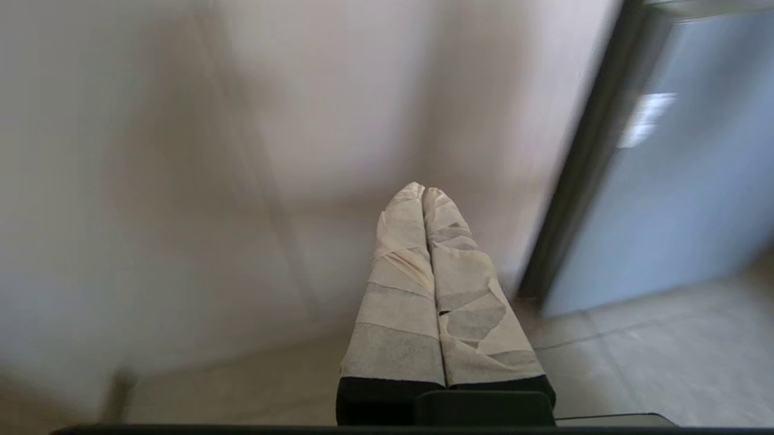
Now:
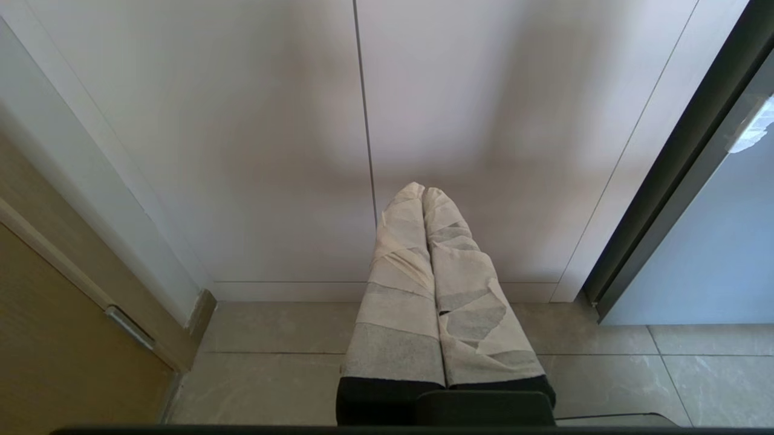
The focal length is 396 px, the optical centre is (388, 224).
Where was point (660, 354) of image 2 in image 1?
[598, 335]
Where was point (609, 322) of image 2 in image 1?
[548, 314]
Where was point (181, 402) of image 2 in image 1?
out of view
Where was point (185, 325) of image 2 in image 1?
[101, 417]
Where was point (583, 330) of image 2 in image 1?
[530, 327]
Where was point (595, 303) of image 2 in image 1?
[533, 298]
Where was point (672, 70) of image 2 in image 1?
[558, 77]
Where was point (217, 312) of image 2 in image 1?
[140, 390]
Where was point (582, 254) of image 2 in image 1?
[510, 256]
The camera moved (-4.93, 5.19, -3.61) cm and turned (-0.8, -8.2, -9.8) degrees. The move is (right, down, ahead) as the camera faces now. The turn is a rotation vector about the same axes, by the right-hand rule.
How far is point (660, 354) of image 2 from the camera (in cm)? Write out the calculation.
Same point in image 1: (598, 335)
Lens distortion: small
With the camera's turn undone = (598, 335) rotated by (0.8, 8.2, 9.8) degrees = (651, 381)
Shift in y = 381 - 354 = 27 px
Pixels from centre = 381 - 224 = 157 px
Depth = (focal length * move down - pixels from centre * move ahead) / shift = (396 * 5.19 - 157 * (-3.61)) / 27 = (2055.24 - (-566.77)) / 27 = 2622.01 / 27 = 97.1 cm
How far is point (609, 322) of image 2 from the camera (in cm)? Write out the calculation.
Same point in image 1: (548, 314)
Lens distortion: small
With the camera's turn undone = (548, 314) rotated by (0.8, 8.2, 9.8) degrees = (598, 347)
Shift in y = 347 - 322 = 25 px
Pixels from centre = 347 - 224 = 123 px
Depth = (focal length * move down - pixels from centre * move ahead) / shift = (396 * 5.19 - 123 * (-3.61)) / 25 = (2055.24 - (-444.03)) / 25 = 2499.27 / 25 = 100.0 cm
